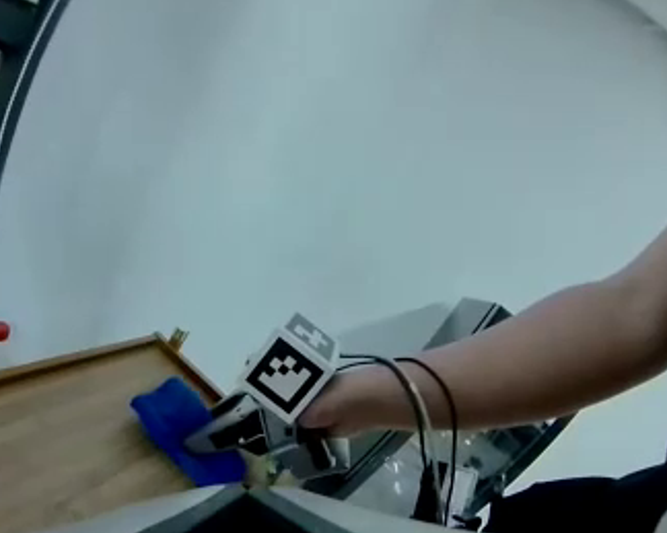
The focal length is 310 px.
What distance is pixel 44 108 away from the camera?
297mm

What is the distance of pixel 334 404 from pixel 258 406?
0.233 feet

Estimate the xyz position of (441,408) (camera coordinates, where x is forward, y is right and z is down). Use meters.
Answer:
(0.258, 0.100, 0.118)

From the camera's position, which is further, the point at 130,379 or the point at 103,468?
the point at 130,379

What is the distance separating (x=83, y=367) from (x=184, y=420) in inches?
5.84

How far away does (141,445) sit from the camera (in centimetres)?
24.9

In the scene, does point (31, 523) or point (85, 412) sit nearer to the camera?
point (31, 523)

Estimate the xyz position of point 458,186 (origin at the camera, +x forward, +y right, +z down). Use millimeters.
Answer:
(1165, 450, -293)

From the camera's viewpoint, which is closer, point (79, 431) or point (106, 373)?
point (79, 431)

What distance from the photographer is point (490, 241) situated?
3.839 ft

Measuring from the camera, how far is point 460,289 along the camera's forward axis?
1178 millimetres

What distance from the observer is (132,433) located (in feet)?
0.84

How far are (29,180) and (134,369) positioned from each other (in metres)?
0.31

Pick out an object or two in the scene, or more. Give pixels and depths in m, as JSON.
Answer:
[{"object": "cloth", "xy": [169, 427], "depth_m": 0.271}]

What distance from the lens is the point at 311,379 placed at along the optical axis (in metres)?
0.26

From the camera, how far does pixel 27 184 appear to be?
300 millimetres

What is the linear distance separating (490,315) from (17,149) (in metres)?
1.04

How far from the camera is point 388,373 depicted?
0.884ft
